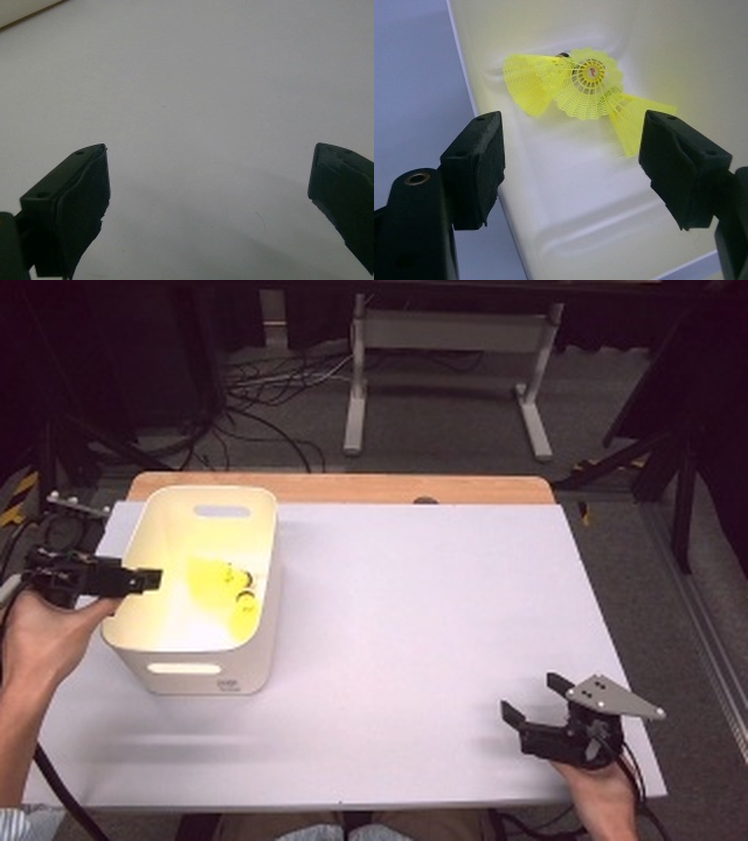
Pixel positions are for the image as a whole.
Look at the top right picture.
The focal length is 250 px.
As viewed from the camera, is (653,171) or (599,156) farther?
(599,156)

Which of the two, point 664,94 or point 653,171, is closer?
point 653,171

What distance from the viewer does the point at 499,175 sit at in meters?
0.098

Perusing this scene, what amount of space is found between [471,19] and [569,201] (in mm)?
193

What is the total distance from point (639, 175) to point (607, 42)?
0.536 ft

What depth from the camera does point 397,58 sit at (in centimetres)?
27.7

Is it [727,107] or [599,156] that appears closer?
[727,107]

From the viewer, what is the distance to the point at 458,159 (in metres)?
0.073

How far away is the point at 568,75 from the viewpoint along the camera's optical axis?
260 millimetres

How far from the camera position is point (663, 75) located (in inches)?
10.02

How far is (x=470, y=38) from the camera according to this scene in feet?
0.782

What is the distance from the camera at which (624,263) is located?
24.7cm

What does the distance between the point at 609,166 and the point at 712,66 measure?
0.424ft

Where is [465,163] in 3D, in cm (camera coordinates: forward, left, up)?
(7.3, 2.8, -0.7)

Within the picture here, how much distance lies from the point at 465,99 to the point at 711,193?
0.254 metres

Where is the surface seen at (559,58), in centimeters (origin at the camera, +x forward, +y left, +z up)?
(26.6, 0.2, 8.7)

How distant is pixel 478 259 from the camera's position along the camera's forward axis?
0.231m

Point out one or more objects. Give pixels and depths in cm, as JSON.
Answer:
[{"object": "yellow shuttlecocks", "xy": [582, 84], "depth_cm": 26.7}]
